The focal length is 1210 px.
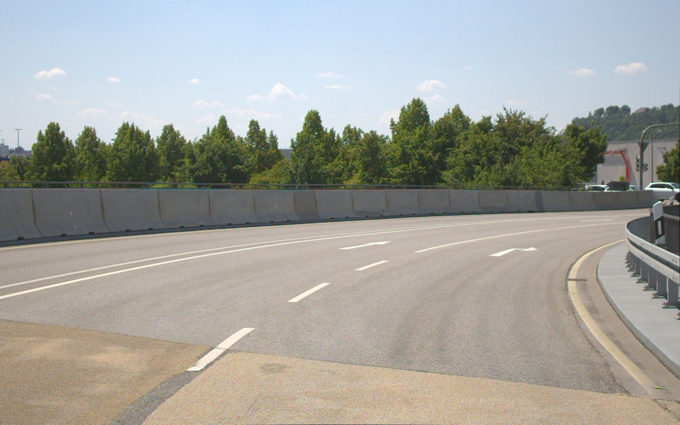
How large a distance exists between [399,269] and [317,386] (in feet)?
43.6

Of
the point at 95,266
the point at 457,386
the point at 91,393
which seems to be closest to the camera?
the point at 91,393

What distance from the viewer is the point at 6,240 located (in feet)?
83.5

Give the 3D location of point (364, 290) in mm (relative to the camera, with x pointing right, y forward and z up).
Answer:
(404, 18048, -1213)

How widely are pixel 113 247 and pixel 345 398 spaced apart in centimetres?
1814

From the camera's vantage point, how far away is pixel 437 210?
55965 mm

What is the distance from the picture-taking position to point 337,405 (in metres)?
8.66

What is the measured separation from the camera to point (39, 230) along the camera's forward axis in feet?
88.8

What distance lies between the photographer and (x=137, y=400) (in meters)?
8.75

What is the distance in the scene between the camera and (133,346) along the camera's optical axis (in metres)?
11.5

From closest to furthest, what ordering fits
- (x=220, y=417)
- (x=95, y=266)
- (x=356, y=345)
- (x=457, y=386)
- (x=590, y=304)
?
(x=220, y=417)
(x=457, y=386)
(x=356, y=345)
(x=590, y=304)
(x=95, y=266)

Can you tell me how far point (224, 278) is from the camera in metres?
19.3

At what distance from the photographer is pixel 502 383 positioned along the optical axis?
32.6 ft

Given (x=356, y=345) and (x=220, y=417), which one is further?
(x=356, y=345)

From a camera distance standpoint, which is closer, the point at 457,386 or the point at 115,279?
the point at 457,386

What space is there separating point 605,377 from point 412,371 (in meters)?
1.64

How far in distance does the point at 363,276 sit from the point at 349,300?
3.96 metres

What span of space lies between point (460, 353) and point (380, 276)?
917 cm

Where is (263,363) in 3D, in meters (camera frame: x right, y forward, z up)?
(-0.66, 10.68, -1.36)

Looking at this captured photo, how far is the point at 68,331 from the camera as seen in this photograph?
12416 millimetres

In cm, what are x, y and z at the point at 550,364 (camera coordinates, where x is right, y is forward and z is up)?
(193, 1101, -141)

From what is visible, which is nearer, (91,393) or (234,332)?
(91,393)

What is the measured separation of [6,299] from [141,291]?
7.47 feet
